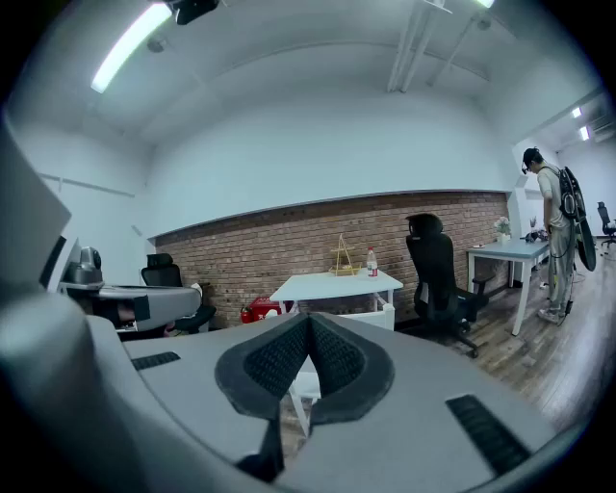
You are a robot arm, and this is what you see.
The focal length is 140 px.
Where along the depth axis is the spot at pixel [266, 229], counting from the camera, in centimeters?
144.6 cm

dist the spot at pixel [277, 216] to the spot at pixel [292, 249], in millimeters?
368 mm

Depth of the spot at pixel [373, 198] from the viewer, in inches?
51.2 in

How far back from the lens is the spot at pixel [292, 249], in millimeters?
1414 mm

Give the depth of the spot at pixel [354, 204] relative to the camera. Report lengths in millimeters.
1326 mm

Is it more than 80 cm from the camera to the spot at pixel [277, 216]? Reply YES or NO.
YES

